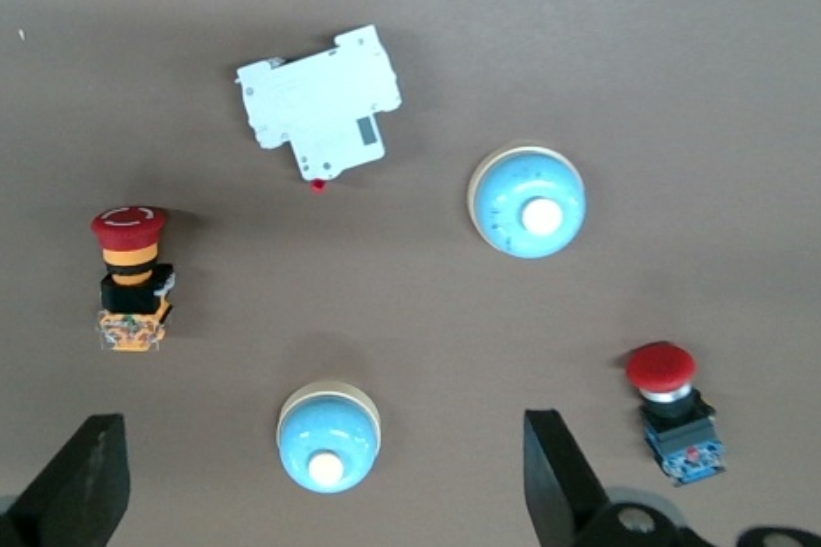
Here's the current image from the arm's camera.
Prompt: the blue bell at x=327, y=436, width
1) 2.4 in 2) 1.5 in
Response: 1

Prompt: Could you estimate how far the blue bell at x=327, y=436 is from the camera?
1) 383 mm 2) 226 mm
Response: 1

